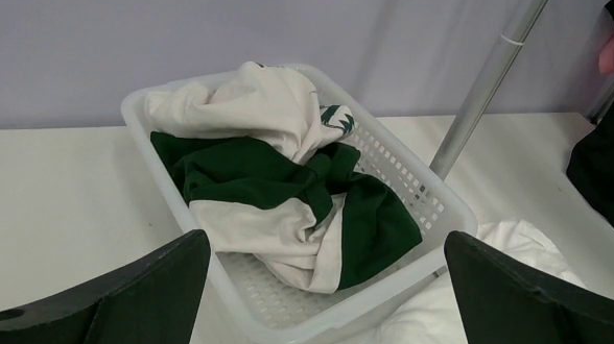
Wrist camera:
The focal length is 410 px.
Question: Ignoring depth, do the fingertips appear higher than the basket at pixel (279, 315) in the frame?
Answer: Yes

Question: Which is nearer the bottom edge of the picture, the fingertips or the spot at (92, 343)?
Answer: The spot at (92, 343)

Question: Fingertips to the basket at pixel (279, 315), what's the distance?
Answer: Roughly 29.1 centimeters

